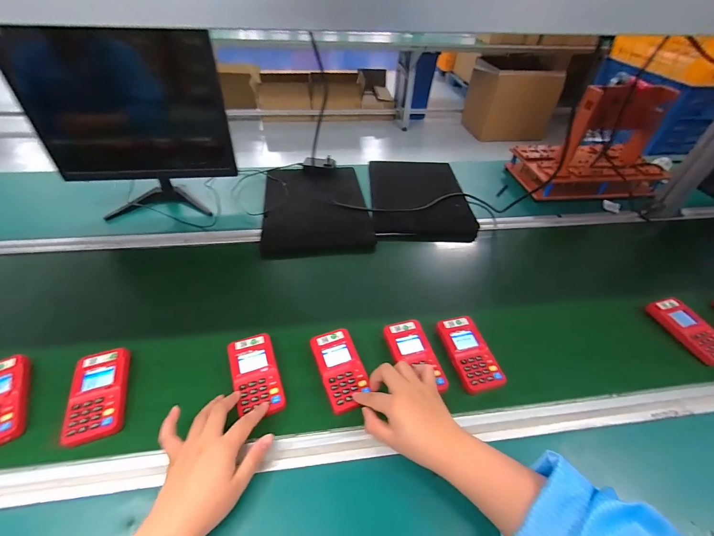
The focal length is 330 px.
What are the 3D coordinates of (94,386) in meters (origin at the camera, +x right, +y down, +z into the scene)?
(-0.362, 0.163, 0.451)

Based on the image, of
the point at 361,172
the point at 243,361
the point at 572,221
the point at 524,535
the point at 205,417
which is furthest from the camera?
the point at 361,172

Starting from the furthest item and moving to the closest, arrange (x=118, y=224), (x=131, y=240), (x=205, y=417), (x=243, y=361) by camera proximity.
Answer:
(x=118, y=224) → (x=131, y=240) → (x=243, y=361) → (x=205, y=417)

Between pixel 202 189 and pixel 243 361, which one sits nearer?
pixel 243 361

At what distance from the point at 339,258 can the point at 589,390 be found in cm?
89.7

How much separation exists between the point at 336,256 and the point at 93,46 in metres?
1.044

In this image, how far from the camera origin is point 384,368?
0.436 metres

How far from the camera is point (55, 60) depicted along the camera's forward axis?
3.189 feet

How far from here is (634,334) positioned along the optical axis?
0.814m

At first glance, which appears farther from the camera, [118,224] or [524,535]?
[118,224]

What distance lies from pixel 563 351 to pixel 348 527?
3.258 ft

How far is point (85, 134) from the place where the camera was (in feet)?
3.615

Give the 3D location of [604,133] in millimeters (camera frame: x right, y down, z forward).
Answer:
(633, -343, 835)

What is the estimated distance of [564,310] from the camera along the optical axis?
1.082 meters

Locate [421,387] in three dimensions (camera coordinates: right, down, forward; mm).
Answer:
(83, 153, 420)

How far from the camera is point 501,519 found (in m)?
0.336

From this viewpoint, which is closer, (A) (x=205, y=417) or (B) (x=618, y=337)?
(A) (x=205, y=417)

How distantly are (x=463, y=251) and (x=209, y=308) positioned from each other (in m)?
0.574

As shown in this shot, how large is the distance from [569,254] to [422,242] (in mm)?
640

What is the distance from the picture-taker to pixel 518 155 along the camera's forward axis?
0.914 m

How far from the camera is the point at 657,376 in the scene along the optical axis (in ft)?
2.550

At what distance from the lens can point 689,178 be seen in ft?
2.683

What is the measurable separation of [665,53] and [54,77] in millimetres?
2831
